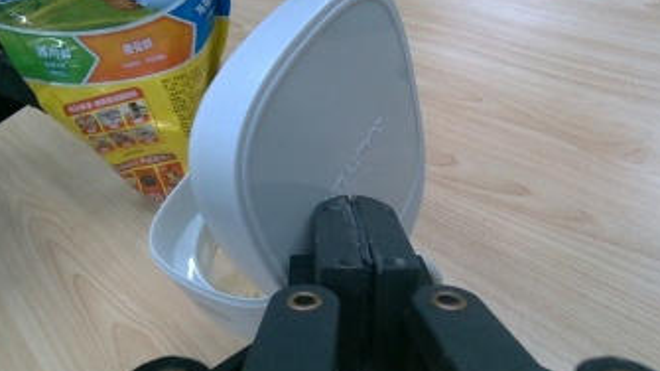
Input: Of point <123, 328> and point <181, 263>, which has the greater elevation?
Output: point <181, 263>
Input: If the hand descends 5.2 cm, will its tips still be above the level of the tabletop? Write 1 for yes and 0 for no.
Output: 1
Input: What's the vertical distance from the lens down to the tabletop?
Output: 22 cm
